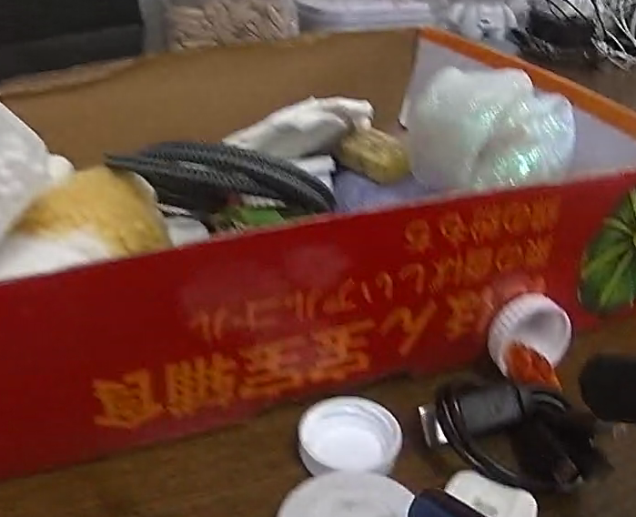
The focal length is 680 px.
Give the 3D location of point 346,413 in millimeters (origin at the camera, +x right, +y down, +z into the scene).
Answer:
(9, 47, 204)

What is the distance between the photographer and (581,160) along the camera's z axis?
0.303m

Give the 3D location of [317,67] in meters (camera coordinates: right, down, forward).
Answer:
(0.002, -0.115, 0.401)

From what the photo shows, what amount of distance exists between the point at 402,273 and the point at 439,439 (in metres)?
0.050

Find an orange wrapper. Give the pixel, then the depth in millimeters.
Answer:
[533,368], 217 millimeters

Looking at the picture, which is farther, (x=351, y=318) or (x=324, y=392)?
(x=324, y=392)

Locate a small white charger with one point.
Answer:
(494, 502)

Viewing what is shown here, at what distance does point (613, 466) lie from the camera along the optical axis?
0.644 ft

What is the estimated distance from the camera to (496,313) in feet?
0.741

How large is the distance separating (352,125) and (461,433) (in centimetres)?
15.3

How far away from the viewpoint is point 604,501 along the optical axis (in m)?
0.184

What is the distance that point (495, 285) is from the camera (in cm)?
21.8

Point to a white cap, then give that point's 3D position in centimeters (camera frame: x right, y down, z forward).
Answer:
[350, 434], at (1.0, 5.2, 19.7)

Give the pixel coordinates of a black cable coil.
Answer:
(517,430)

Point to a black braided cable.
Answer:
(226,170)

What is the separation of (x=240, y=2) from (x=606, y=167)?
322mm

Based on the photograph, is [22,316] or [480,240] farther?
[480,240]

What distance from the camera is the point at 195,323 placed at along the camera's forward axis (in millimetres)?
177

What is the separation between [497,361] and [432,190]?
0.229ft

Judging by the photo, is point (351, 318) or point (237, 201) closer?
point (351, 318)

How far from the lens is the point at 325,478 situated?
17.9 centimetres

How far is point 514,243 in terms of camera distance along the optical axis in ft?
0.692

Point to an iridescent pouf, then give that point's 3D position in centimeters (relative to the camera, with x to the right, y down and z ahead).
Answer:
[494, 129], at (6.3, -4.6, 23.4)
